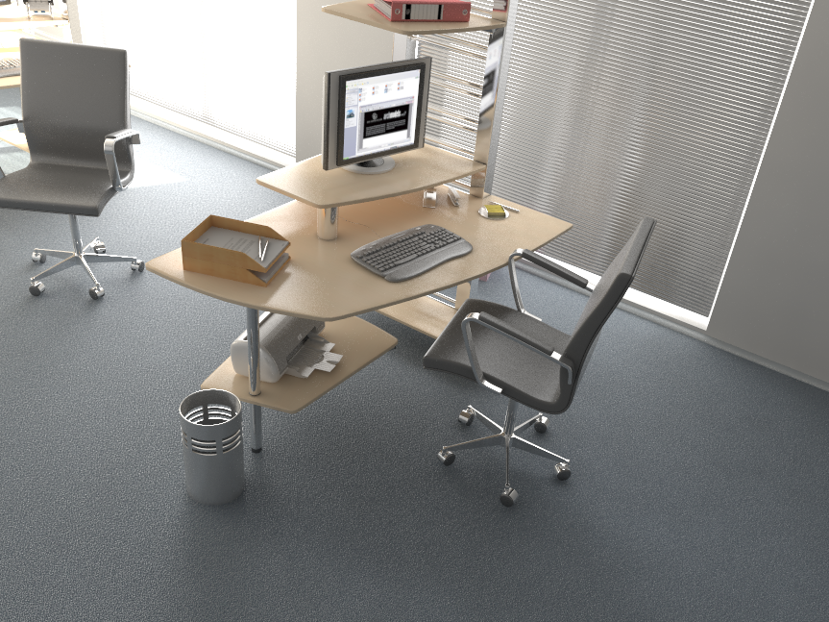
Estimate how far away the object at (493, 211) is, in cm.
363.2
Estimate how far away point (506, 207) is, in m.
3.692
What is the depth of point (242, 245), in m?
2.968
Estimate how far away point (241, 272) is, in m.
3.000
